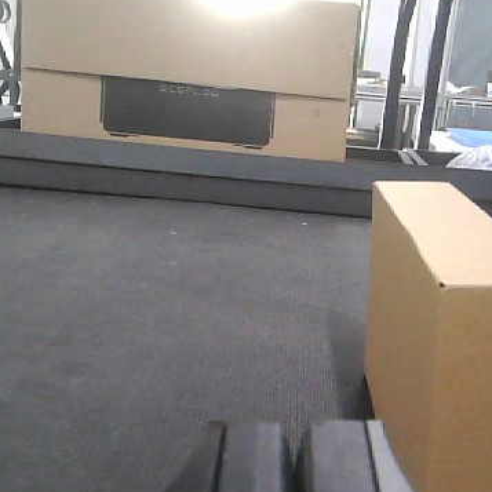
1. width of the dark printed panel at (186, 88) (centimeters)? Just the number. Answer "absent" if you can't see it.
7.4
